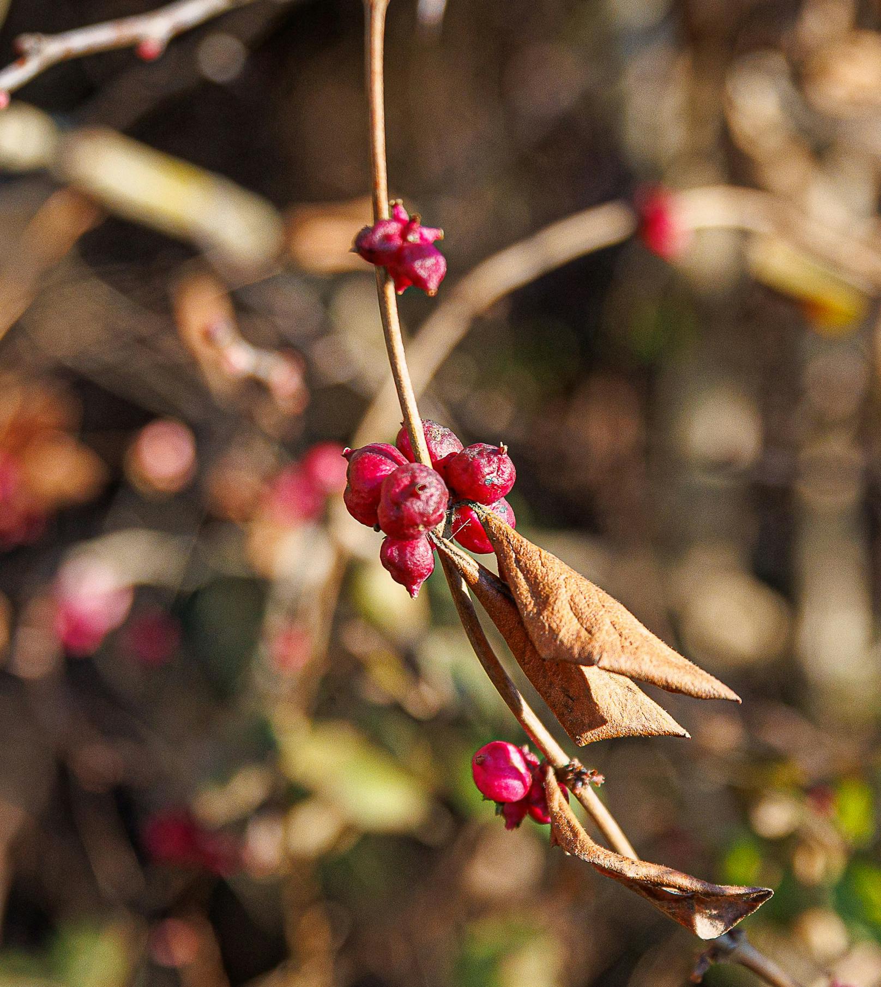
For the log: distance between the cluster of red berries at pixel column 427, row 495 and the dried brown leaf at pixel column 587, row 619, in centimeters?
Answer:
That's roughly 2 centimeters.
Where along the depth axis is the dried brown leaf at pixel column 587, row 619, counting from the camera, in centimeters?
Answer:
The dried brown leaf at pixel column 587, row 619 sits about 11 centimeters away.
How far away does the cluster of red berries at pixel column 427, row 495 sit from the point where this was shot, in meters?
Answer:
0.11 meters from the camera.
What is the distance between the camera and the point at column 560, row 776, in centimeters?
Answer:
I'd estimate 12 centimeters.
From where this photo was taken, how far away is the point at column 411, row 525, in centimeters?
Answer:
Maybe 11 centimeters.
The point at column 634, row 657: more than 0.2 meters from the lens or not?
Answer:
nope
